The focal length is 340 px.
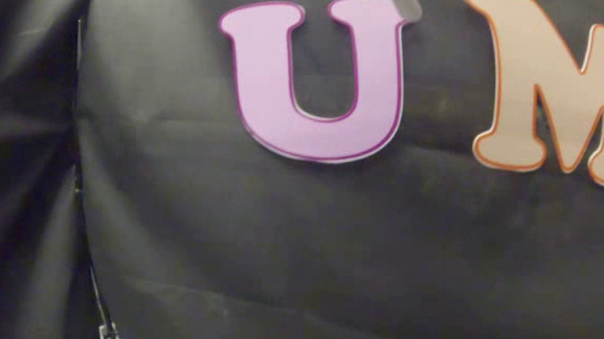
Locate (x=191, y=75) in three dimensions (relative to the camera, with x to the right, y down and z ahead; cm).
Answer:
(-18.0, -19.0, 53.7)

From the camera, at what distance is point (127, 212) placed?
0.566 meters

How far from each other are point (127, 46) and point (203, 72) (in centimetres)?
19.2

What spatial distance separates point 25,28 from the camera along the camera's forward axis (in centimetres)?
42.2

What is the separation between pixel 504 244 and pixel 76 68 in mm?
861

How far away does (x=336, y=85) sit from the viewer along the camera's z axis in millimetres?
486

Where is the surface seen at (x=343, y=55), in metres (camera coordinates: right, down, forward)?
(0.070, -0.193, 0.475)

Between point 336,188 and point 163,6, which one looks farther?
point 163,6

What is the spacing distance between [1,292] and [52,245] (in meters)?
0.157

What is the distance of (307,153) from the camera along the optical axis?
1.634 ft

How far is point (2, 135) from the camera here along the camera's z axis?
0.404 metres

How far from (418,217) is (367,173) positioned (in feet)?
0.333

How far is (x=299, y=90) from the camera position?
50.4cm

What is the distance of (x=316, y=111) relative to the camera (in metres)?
0.499

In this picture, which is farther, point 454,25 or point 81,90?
point 81,90

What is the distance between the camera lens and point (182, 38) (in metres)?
0.539

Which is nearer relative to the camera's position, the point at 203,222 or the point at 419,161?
the point at 419,161

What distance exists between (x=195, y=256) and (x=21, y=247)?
346 millimetres

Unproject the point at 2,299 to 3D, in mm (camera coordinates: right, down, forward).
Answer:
(-540, 252, 379)

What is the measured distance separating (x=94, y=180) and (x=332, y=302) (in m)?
0.524

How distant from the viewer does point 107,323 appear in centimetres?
63.7
